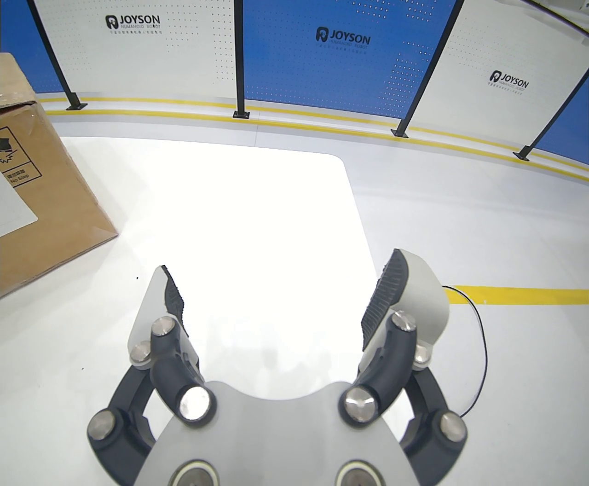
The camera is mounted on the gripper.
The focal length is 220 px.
Between the spot at pixel (138,165) and the spot at pixel (158,44), the greater distance from the camera belongs to the spot at pixel (158,44).
From the camera's viewpoint, the closer of the spot at pixel (468,280) and the spot at pixel (461,375) is the spot at pixel (461,375).
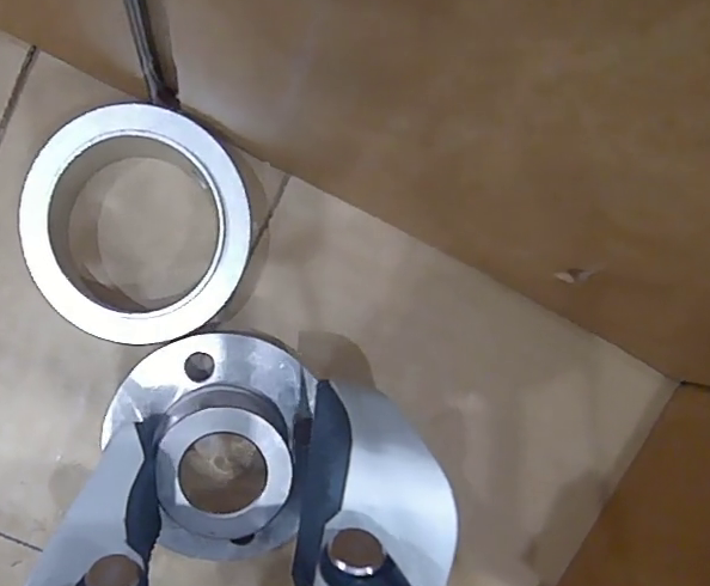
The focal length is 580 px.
Between the spot at pixel (352,563) and the spot at pixel (219,577), the greater distance from the camera belongs to the spot at pixel (219,577).
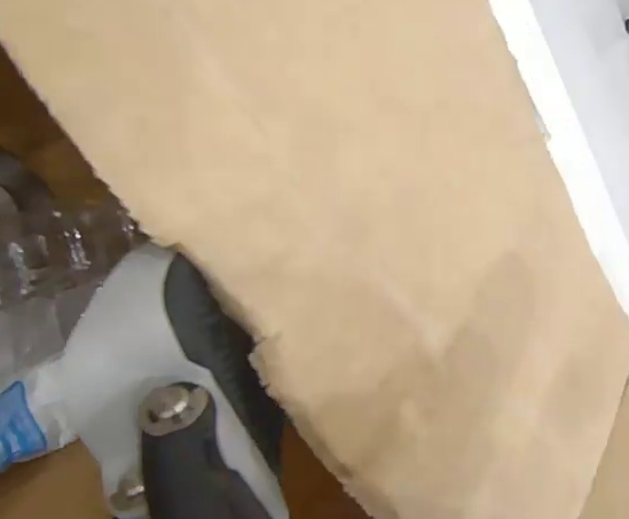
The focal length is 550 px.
Between the spot at pixel (87,235) and the spot at pixel (104,28), the greater distance from the camera belongs to the spot at pixel (87,235).
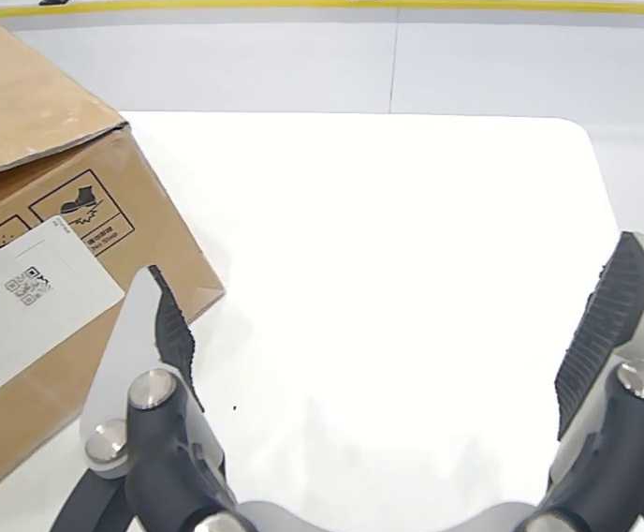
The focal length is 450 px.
Between the spot at pixel (332,502) and the spot at pixel (382,306), the greater distance from the camera belongs to the spot at pixel (382,306).
